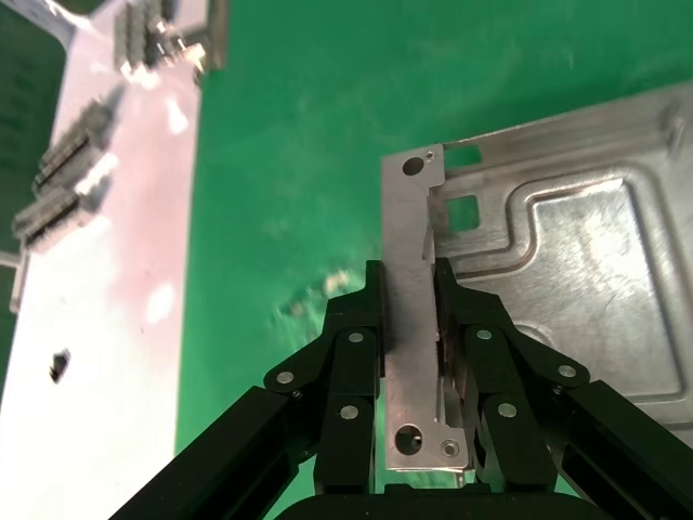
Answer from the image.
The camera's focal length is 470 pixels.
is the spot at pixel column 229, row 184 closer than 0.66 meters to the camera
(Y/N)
Y
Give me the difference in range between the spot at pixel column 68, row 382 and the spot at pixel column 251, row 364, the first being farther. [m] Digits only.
0.329
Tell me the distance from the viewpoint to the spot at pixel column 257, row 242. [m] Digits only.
0.258
